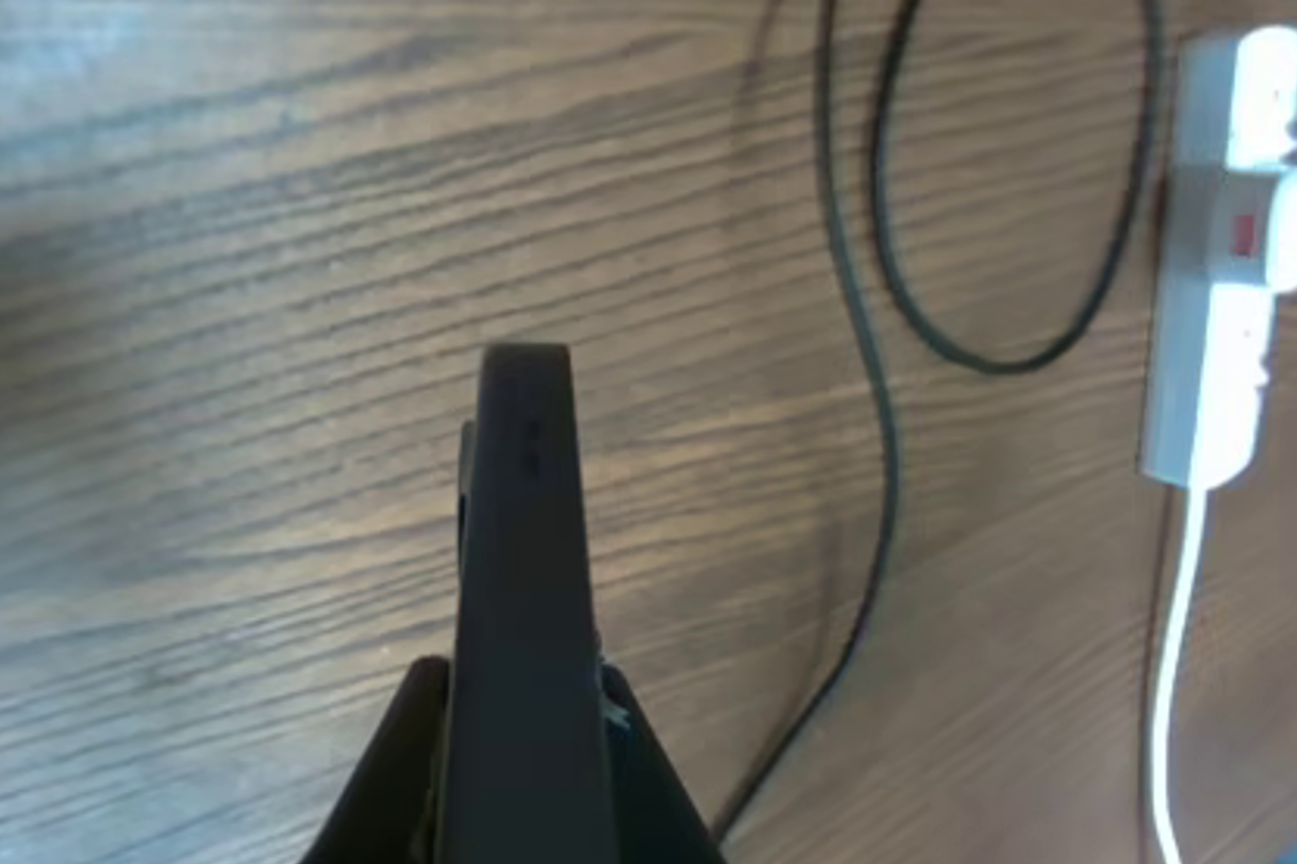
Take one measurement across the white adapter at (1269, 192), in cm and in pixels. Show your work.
Real size: about 20.3 cm
Opposite edges: (1241, 468), (1286, 30)
Apparent size = sqrt((1286 - 1241)^2 + (468 - 30)^2) = 440 px
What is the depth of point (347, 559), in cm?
27.2
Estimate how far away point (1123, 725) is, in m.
0.54
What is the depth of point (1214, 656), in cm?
58.4
